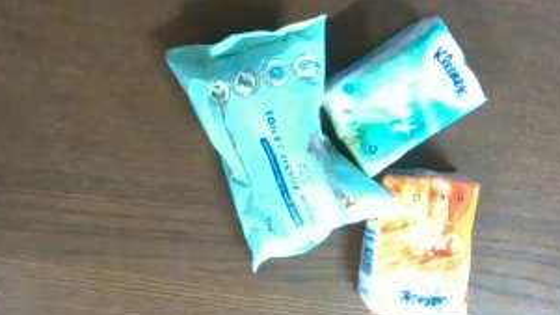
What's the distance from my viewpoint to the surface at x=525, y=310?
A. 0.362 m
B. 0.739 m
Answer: A
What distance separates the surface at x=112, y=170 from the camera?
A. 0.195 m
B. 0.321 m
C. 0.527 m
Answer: B
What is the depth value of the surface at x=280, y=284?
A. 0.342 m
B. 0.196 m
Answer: A
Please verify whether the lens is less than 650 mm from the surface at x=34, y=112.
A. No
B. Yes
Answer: B
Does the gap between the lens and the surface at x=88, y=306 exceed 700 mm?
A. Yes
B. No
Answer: B
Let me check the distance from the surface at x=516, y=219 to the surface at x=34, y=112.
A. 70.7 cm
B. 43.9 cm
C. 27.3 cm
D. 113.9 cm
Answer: C
